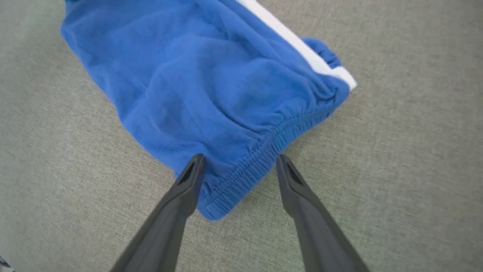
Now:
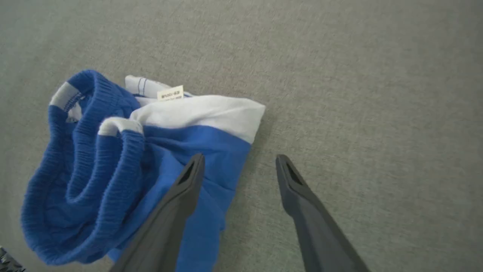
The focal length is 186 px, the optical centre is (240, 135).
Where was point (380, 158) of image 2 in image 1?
[394, 191]
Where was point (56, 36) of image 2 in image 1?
[36, 31]
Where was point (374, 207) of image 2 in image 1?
[381, 248]
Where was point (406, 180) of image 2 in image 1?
[421, 218]
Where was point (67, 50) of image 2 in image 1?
[47, 48]
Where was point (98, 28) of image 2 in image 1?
hidden
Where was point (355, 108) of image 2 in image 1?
[368, 129]
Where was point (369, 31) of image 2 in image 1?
[390, 32]
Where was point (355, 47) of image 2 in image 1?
[372, 52]
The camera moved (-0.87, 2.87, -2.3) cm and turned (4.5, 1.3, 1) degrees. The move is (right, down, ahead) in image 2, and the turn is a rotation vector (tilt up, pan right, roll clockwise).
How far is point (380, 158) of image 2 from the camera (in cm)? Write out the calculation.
Match in image 1: (394, 191)
Lens distortion: small
Without the rotation = (394, 191) rotated by (-4.5, -1.3, -1) degrees = (392, 203)
Disparity in y = 203 - 158 = 45 px
Pixels from centre = 203 - 135 = 68 px
Depth = (focal length * move down - pixels from centre * move ahead) / disparity = (186 * 2.87 - 68 * (-2.3)) / 45 = (533.82 - (-156.4)) / 45 = 690.22 / 45 = 15.3 cm
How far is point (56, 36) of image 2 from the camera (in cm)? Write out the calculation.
Match in image 1: (36, 31)
Lens distortion: too large to triangulate
Depth ~ 24.7 cm
